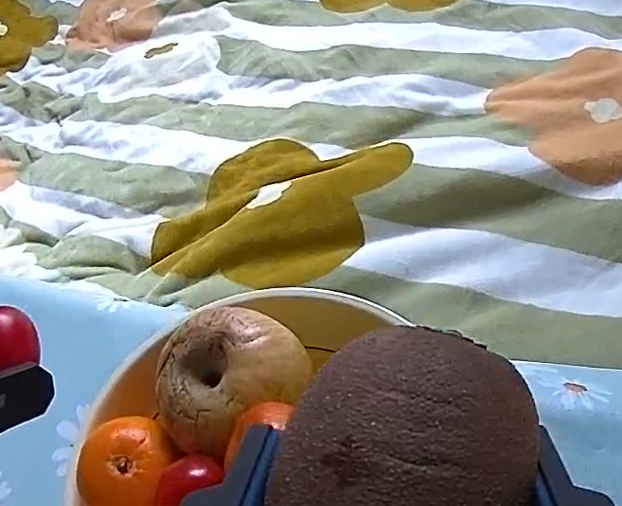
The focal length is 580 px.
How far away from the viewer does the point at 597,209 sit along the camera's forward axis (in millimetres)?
542

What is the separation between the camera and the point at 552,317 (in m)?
0.490

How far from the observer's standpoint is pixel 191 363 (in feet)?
0.799

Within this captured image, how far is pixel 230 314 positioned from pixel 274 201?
38.3cm

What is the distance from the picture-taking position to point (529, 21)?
2.543 feet

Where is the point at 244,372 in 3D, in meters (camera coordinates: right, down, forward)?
(-0.027, 0.048, 0.229)

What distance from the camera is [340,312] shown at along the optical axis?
0.283m

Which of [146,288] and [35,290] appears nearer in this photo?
[35,290]

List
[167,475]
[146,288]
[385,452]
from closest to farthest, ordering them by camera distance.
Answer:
[385,452] → [167,475] → [146,288]

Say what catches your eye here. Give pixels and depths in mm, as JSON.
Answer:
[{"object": "brown kiwi", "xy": [401, 492], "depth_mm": 86}, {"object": "tomato", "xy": [4, 337], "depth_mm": 185}, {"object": "striped flower quilt", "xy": [392, 122], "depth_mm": 698}]

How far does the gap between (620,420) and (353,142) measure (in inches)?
20.14

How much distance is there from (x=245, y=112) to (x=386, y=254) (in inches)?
13.61

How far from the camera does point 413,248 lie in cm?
55.9

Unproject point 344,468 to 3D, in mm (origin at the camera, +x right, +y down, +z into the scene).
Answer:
(5, 35, 91)

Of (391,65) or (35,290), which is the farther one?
(391,65)

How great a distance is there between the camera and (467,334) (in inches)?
19.59

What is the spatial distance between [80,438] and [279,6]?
841 millimetres

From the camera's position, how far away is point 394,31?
821 millimetres
